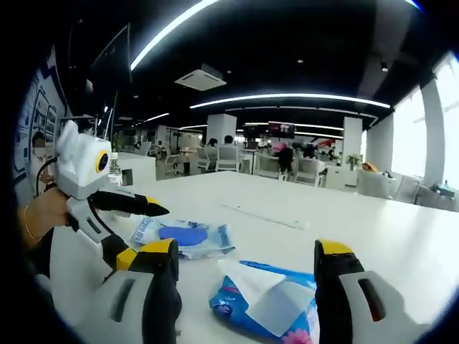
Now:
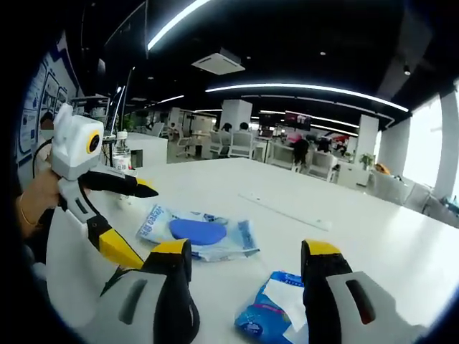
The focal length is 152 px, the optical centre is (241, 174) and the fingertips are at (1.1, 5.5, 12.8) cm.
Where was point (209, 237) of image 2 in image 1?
[192, 239]
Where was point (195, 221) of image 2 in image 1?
[180, 228]
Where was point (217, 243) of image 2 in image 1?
[199, 243]
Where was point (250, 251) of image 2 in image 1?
[226, 248]
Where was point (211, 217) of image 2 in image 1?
[195, 224]
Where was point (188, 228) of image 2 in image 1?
[174, 233]
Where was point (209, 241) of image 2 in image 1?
[192, 243]
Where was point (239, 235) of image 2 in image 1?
[218, 237]
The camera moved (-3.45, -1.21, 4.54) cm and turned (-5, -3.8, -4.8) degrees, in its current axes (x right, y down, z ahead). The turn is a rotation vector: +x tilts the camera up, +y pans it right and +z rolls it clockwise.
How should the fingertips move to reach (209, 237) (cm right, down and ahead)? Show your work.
Same point in image 1: (192, 239)
Lens distortion: too large to triangulate
Depth by eye: about 24.4 cm
Right of the camera: about -5.6 cm
Down from the camera: about 10.9 cm
Offset = (right, down, depth) - fingertips = (-5.6, 10.9, 24.4) - (1.1, 5.5, 12.8) = (-6.7, 5.4, 11.6) cm
Between the fingers? no
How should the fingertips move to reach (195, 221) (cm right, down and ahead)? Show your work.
Same point in image 1: (180, 228)
Lens distortion: too large to triangulate
Depth by eye: about 28.4 cm
Right of the camera: about -9.3 cm
Down from the camera: about 9.4 cm
Offset = (right, down, depth) - fingertips = (-9.3, 9.4, 28.4) - (1.1, 5.5, 12.8) = (-10.4, 3.9, 15.6) cm
Between the fingers? no
